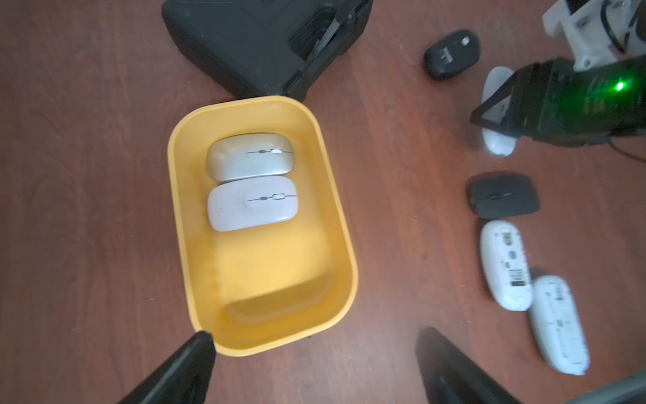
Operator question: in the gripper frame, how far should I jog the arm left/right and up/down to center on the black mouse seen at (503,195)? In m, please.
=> Right: 0.277 m, down: 0.049 m
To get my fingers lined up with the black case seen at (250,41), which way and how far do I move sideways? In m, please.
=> Left: 0.085 m
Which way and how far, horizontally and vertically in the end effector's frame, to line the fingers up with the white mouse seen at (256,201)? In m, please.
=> Left: 0.075 m, down: 0.030 m
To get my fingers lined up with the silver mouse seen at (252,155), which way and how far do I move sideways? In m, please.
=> Left: 0.083 m
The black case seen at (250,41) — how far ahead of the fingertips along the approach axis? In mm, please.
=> 279 mm
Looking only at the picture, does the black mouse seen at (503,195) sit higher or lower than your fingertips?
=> Higher
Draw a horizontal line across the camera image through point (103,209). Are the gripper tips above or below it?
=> Below
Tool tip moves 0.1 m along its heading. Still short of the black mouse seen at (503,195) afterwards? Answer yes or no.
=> Yes
